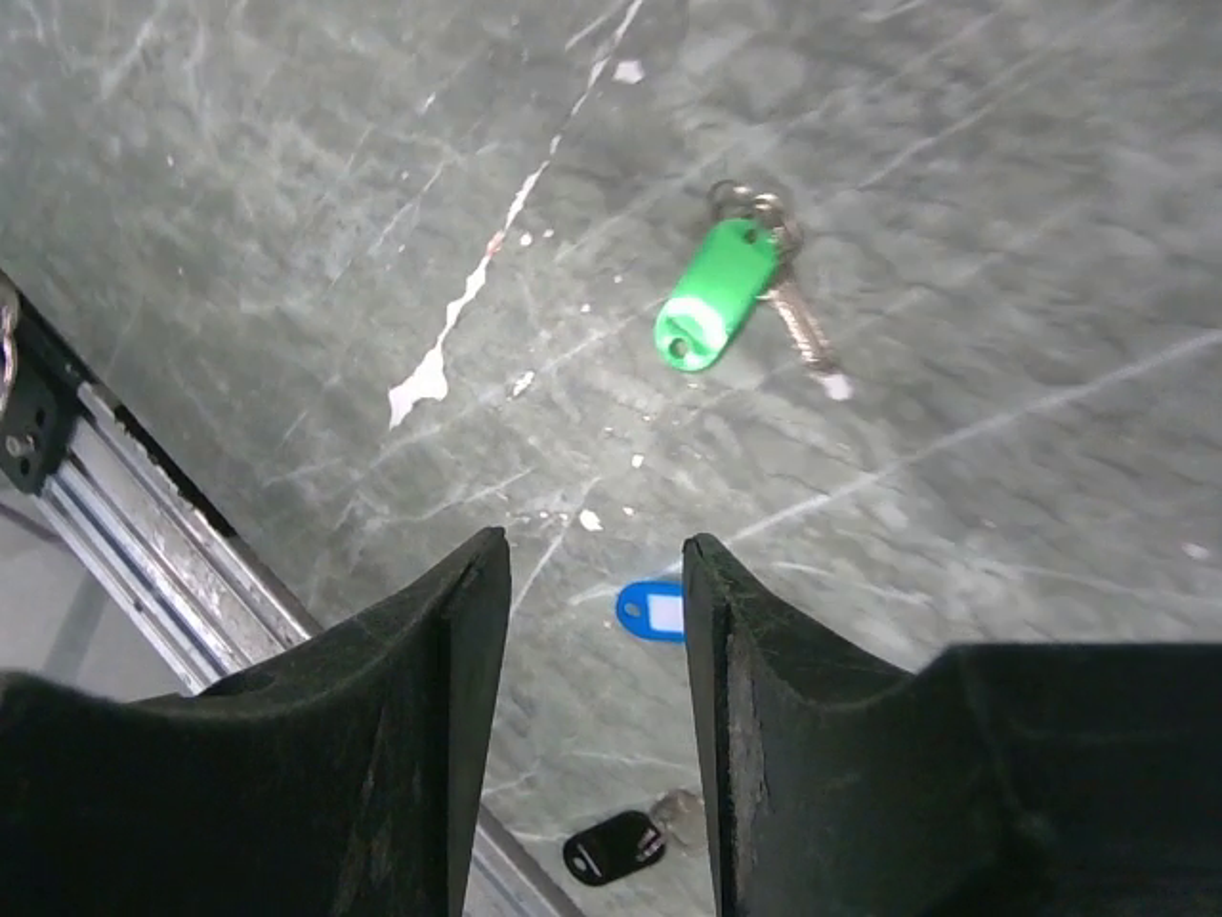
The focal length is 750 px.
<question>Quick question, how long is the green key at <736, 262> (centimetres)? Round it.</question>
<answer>5 cm.</answer>
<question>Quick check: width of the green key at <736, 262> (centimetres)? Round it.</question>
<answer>2 cm.</answer>
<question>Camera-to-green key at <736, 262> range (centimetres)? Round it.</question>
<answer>22 cm.</answer>
